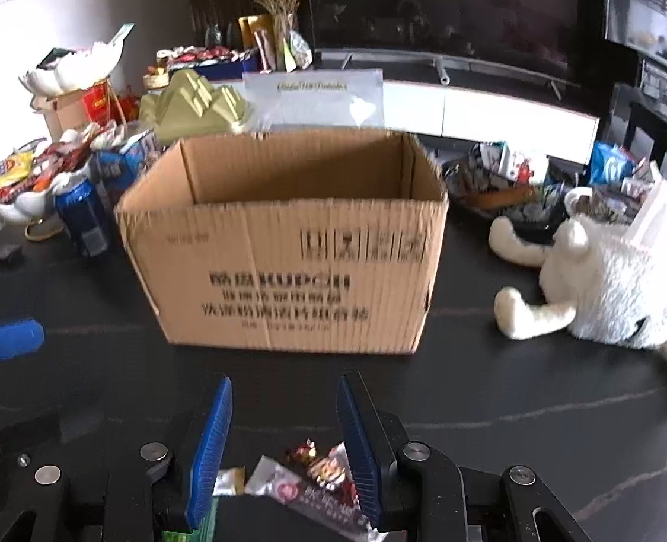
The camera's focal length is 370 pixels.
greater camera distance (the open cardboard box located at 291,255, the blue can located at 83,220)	the blue can
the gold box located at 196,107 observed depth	48.4 cm
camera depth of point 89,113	188.7 cm
